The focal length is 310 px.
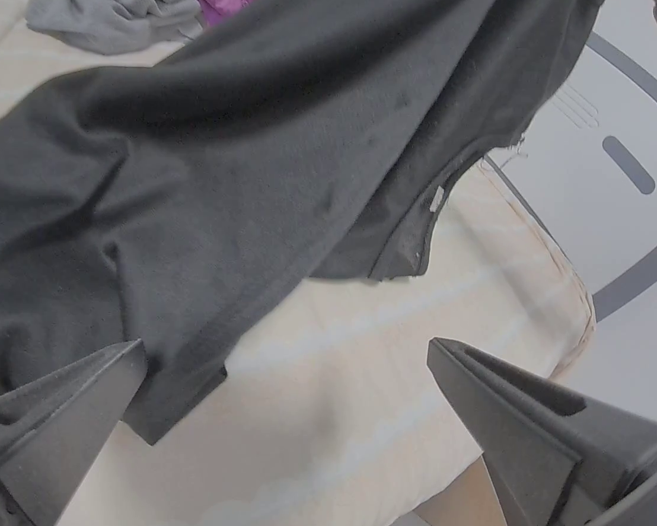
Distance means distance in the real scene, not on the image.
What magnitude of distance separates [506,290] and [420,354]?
238 millimetres

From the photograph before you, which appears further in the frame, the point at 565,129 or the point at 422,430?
the point at 565,129

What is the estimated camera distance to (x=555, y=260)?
613mm

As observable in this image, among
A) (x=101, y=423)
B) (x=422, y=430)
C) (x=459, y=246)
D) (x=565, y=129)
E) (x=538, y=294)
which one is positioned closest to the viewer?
(x=101, y=423)

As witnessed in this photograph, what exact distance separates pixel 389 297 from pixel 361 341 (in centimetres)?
5.7

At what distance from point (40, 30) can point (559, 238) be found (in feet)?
3.21

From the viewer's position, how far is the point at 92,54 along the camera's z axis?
21.3cm

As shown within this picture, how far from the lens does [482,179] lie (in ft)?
2.23

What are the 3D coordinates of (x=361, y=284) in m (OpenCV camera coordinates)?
(0.027, 0.018, 0.261)

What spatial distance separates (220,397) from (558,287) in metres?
0.65

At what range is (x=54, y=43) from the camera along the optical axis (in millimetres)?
187

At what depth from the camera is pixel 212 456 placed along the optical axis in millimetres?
137

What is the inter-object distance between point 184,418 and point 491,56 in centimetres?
25.7

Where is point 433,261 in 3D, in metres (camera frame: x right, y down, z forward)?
(0.118, 0.001, 0.344)

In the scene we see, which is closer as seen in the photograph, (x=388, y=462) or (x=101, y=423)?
(x=101, y=423)

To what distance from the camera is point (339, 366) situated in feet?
0.68

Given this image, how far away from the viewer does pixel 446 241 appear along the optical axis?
0.39 metres

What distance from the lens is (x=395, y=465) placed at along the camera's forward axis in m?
0.19

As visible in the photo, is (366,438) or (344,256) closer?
(366,438)

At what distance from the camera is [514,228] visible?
0.60 m

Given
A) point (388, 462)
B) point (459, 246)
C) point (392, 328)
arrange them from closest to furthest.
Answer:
point (388, 462) → point (392, 328) → point (459, 246)

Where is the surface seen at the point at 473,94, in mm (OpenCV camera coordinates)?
(91, -96, 159)

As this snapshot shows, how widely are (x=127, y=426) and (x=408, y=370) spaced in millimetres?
191
